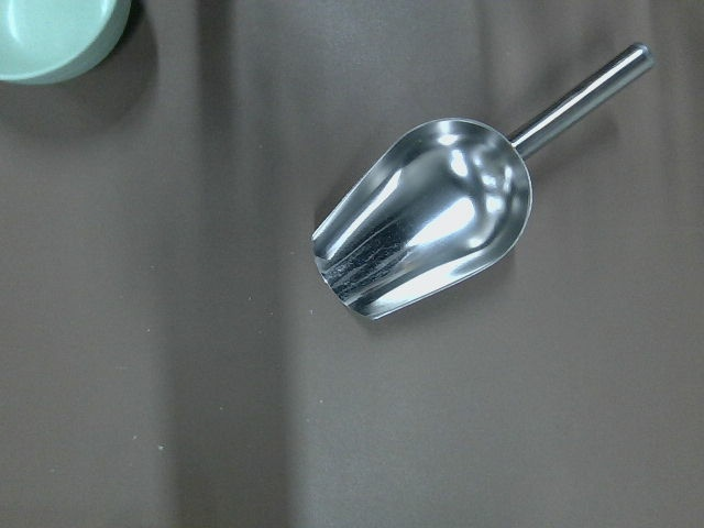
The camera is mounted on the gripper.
Estimate depth: the metal scoop at (x=424, y=220). Reply in plain English.
Answer: Maybe 333 mm.
Range to the surface at (x=581, y=246)? Reply in plain English.
Answer: Close to 349 mm.
Need depth of the surface at (x=484, y=377) from the camera. Reply in plain English.
Answer: 351 mm or so.
Checking: how far is the surface at (x=455, y=212) from my camera right now? Reply in plain English.
Answer: It's 330 mm away.
